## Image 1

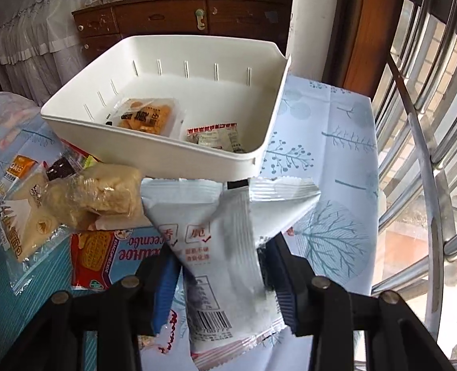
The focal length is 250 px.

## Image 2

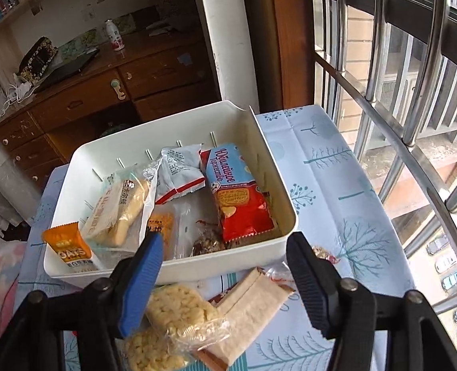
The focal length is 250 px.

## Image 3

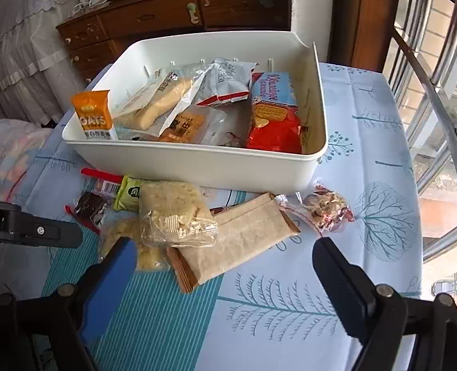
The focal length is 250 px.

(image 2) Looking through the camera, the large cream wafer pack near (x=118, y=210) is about 0.29 m away.
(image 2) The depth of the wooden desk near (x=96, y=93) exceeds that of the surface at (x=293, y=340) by 0.57 m.
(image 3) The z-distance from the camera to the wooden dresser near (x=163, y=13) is 0.75 m.
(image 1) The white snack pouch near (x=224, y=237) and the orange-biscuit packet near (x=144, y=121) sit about 0.25 m from each other.
